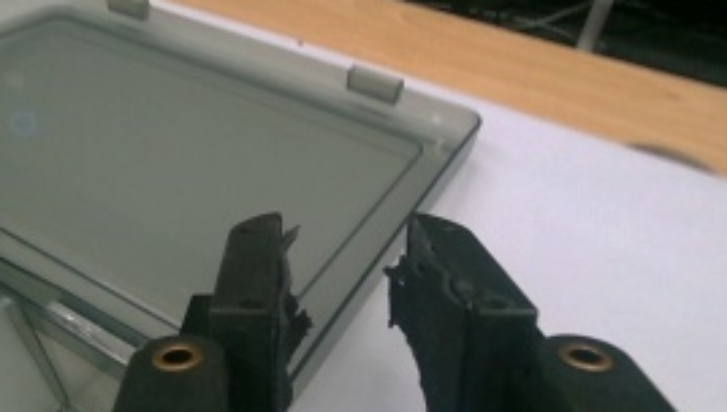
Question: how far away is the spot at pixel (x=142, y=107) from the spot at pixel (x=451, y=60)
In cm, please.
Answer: Estimated: 15.2 cm.

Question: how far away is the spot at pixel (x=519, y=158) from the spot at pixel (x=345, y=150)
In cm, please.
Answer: Estimated: 6.0 cm.

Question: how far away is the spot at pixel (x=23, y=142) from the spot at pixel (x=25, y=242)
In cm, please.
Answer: Estimated: 4.8 cm.

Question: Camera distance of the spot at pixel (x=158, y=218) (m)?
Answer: Roughly 0.170 m.

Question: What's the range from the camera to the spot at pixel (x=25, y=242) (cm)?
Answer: I'd estimate 15.5 cm.

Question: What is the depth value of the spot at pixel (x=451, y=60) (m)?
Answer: Approximately 0.294 m.

